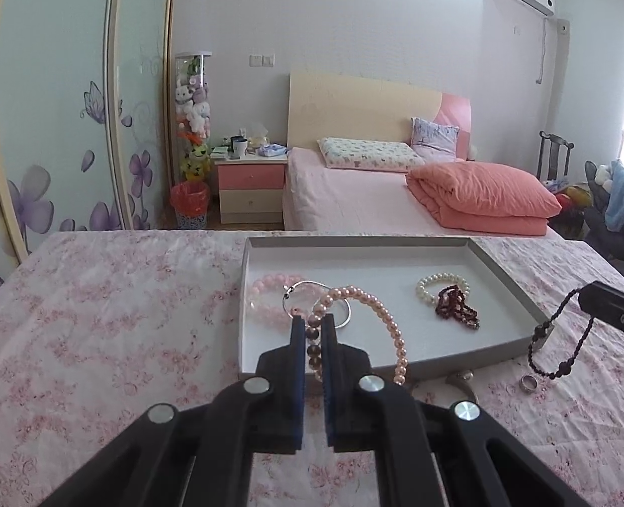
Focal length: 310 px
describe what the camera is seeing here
A gripper holds a beaded bracelet near a shallow tray of jewellery on a floral cloth, with a pink bed and a nightstand behind.

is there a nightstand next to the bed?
Yes, there's a nightstand beside the bed.

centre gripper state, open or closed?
Nearly closed, on a bracelet

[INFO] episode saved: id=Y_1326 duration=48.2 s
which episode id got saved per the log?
Y_1326

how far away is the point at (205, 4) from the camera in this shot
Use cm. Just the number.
154.9

